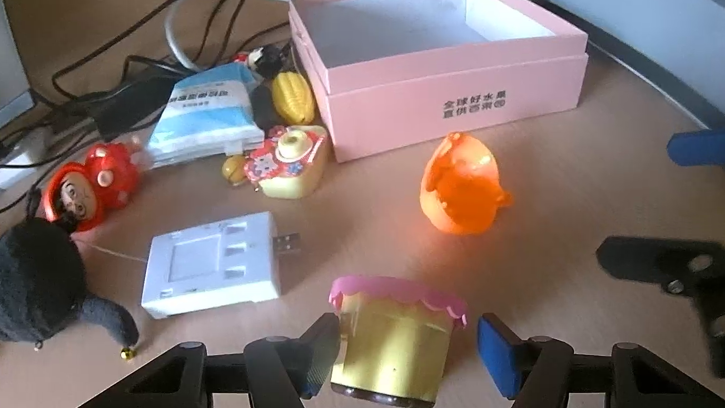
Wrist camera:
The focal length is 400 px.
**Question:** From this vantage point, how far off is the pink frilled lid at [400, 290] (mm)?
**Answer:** Looks like 131 millimetres.

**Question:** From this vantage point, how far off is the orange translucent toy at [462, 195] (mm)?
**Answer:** Looks like 206 millimetres.

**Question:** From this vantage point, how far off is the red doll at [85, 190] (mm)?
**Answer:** Looks like 202 millimetres.

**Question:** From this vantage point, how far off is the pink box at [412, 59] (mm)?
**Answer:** Looks like 216 millimetres.

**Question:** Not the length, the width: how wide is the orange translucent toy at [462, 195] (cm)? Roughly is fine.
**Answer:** Close to 5 centimetres.

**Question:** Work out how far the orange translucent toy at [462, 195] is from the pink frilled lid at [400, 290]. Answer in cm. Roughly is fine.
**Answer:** They're about 9 centimetres apart.

